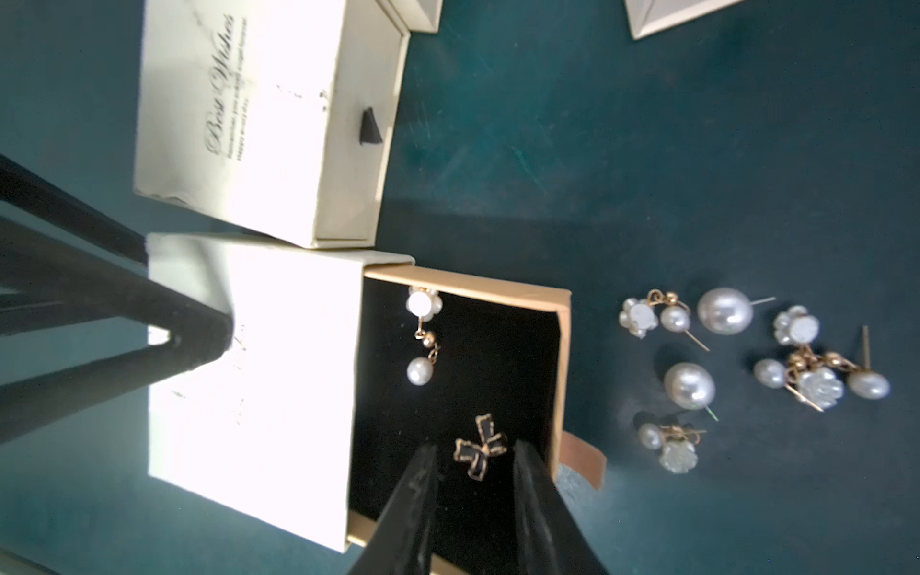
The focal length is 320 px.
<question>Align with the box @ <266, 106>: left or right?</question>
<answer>Left.</answer>
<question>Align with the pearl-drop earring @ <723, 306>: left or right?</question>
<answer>Right.</answer>
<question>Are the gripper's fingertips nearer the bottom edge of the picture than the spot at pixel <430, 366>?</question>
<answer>Yes.</answer>
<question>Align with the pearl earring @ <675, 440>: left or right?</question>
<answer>Right.</answer>
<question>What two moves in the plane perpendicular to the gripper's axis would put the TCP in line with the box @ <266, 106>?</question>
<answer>Left by 6.3 cm; up by 8.9 cm.</answer>
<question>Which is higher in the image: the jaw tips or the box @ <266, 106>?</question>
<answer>The box @ <266, 106>.</answer>
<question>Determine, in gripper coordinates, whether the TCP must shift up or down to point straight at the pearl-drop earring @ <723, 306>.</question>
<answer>Up.</answer>
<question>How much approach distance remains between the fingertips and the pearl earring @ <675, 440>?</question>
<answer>1.6 cm.</answer>
